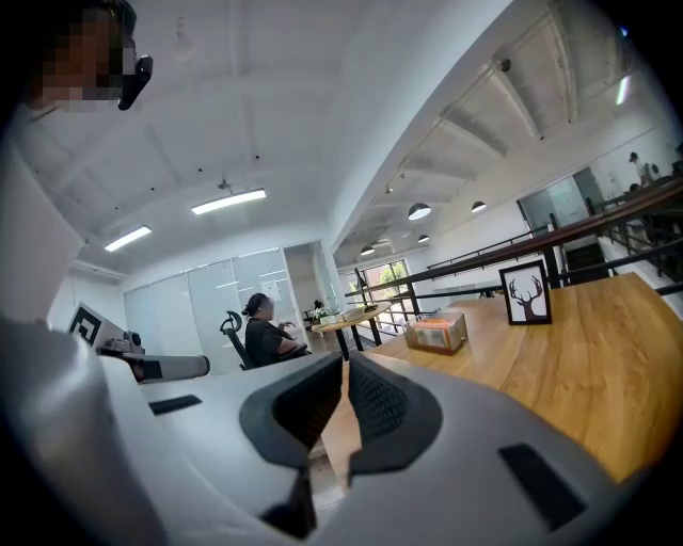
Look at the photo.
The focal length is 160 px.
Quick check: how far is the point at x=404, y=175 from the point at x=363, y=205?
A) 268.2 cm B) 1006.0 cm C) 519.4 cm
A
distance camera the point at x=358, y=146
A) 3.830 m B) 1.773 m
B
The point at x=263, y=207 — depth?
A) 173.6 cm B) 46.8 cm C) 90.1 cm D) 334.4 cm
D
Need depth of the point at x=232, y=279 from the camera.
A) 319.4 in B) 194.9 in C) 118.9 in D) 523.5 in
C
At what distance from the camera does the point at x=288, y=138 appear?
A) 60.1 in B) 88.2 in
B
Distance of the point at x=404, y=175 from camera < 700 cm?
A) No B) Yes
B
